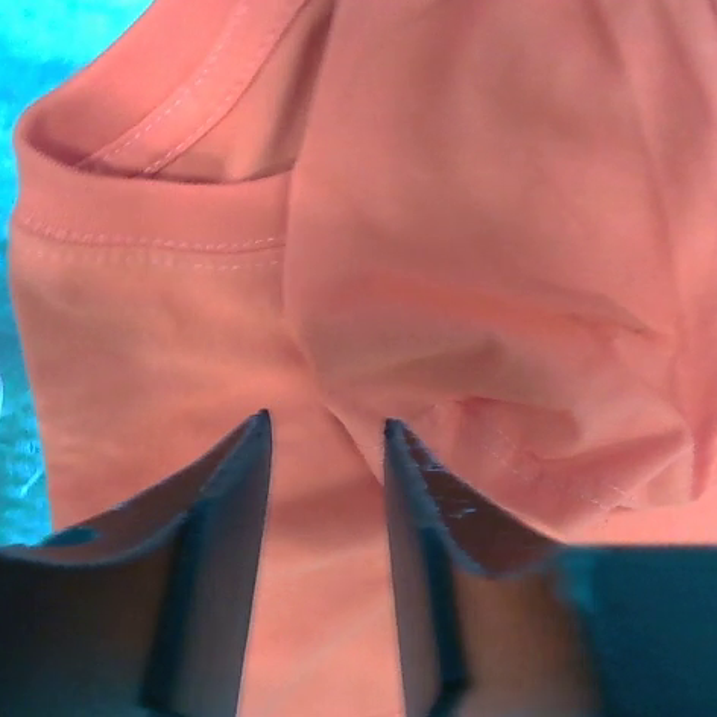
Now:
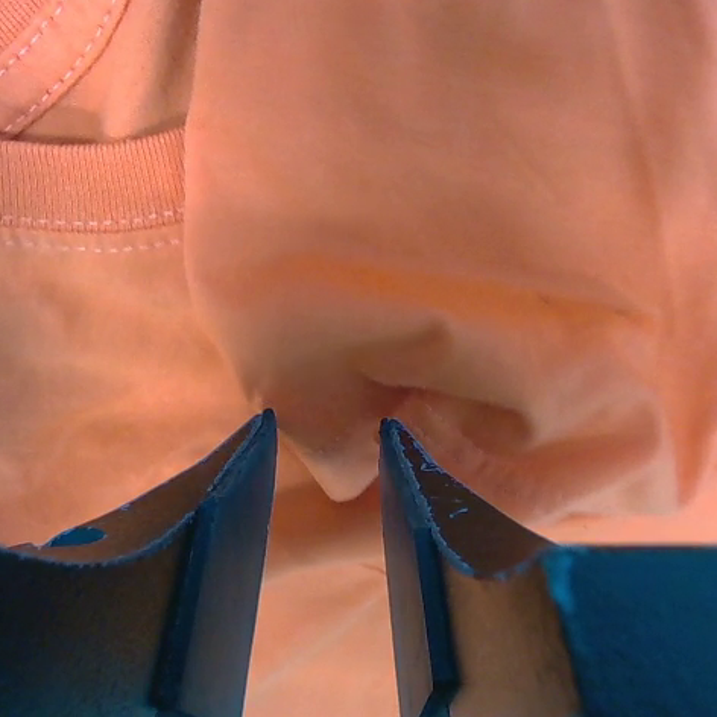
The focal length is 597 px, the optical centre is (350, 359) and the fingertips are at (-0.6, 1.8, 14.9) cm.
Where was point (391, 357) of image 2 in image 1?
[447, 364]
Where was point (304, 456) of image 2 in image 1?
[364, 451]
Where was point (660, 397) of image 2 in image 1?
[674, 405]
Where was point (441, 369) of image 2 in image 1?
[485, 377]
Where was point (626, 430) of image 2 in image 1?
[645, 434]
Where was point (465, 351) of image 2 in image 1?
[508, 362]
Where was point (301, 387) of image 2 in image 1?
[367, 390]
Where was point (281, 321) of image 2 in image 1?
[360, 331]
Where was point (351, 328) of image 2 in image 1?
[417, 339]
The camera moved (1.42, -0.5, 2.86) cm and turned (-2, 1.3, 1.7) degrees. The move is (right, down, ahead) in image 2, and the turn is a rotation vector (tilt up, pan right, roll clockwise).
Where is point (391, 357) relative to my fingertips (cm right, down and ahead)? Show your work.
In image 1: (447, 364)
Lens distortion: small
Without the rotation = (447, 364) rotated by (2, -1.3, -1.7) degrees = (433, 341)
Disparity in x = 433 - 391 = 42 px
Pixels from centre = 433 - 350 = 83 px
Depth = (focal length * move right - pixels from centre * move ahead) / disparity = (597 * 1.42 - 83 * 2.86) / 42 = (847.74 - 237.38) / 42 = 610.36 / 42 = 14.5 cm
Right of the camera = (x - centre x) * depth / focal length = (391 - 350) * 14.5 / 597 = 1.0 cm
Down from the camera = (y - centre y) * depth / focal length = (357 - 359) * 14.5 / 597 = 0.0 cm
From the fingertips = (right, down, depth) - fingertips = (1.0, 0.0, 14.5) - (-0.6, 1.8, 14.9) = (1.6, -1.8, -0.4) cm
Would closing now pinch that exact spot? maybe
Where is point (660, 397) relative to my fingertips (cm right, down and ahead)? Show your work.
In image 1: (674, 405)
Lens distortion: small
Without the rotation = (674, 405) rotated by (2, -1.3, -1.7) degrees = (657, 374)
Disparity in y = 374 - 397 = -23 px
Pixels from centre = 374 - 359 = 15 px
Depth = (focal length * move down - pixels from centre * move ahead) / disparity = (597 * (-0.5) - 15 * 2.86) / (-23) = (-298.5 - 42.9) / (-23) = -341.4 / (-23) = 14.8 cm
Right of the camera = (x - centre x) * depth / focal length = (660 - 350) * 14.8 / 597 = 7.7 cm
Down from the camera = (y - centre y) * depth / focal length = (397 - 359) * 14.8 / 597 = 0.9 cm
From the fingertips = (right, down, depth) - fingertips = (7.7, 0.9, 14.8) - (-0.6, 1.8, 14.9) = (8.3, -0.9, -0.1) cm
Would closing now pinch that exact spot? no
